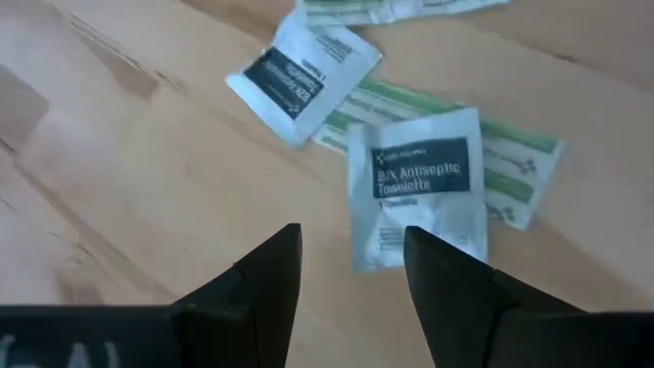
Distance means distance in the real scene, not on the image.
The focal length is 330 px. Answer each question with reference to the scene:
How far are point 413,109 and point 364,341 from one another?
9.2cm

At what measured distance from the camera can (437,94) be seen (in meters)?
0.134

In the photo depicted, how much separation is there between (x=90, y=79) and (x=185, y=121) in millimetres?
77

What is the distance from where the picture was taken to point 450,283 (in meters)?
0.076

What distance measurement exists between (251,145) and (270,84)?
1.18 inches

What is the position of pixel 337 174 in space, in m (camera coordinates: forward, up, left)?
(0.138, 0.005, -0.004)

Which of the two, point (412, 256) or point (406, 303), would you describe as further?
point (406, 303)

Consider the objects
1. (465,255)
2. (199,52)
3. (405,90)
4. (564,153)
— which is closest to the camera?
(465,255)

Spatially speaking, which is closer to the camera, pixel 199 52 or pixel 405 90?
pixel 405 90

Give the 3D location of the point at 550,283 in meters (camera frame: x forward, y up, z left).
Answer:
(0.111, -0.033, -0.075)

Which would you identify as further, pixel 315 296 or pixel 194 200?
pixel 194 200

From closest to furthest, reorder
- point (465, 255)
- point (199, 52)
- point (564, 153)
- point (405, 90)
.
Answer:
point (465, 255) < point (564, 153) < point (405, 90) < point (199, 52)

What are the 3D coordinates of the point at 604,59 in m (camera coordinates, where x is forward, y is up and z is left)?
(0.120, 0.047, -0.101)

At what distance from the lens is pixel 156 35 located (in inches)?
7.19

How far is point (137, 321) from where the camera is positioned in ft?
0.111

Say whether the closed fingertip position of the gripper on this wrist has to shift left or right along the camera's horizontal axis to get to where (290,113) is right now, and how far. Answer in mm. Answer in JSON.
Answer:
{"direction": "left", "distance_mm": 27}

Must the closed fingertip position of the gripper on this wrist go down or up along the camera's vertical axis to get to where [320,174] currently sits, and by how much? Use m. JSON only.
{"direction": "up", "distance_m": 0.024}

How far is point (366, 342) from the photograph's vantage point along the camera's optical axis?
0.122 meters

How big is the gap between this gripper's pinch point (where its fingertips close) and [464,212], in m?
0.042

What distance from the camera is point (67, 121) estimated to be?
0.188m

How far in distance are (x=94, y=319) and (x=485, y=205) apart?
11.8 centimetres

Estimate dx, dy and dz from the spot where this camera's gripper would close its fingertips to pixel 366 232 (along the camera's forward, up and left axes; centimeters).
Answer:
(2.0, 0.1, -0.5)

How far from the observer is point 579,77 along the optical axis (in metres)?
0.121

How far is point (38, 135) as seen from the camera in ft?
0.628

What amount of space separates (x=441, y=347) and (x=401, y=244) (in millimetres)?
48

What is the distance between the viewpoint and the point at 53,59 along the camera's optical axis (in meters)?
0.202

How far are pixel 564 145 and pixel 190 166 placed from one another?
0.515 ft
